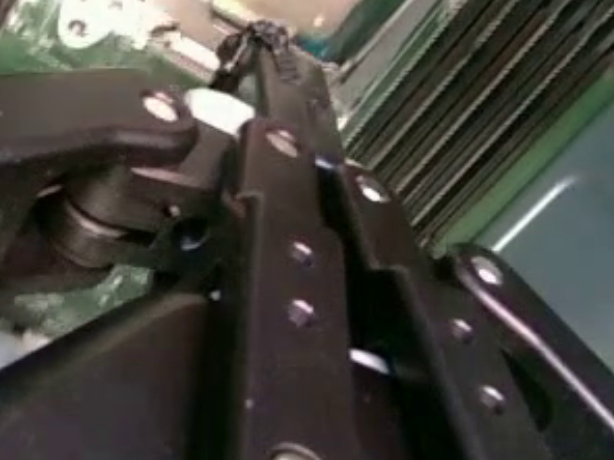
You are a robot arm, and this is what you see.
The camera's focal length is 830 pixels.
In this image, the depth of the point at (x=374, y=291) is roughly 110 mm.
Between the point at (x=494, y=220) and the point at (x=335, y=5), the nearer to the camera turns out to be the point at (x=335, y=5).
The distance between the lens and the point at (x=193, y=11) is 181 mm.
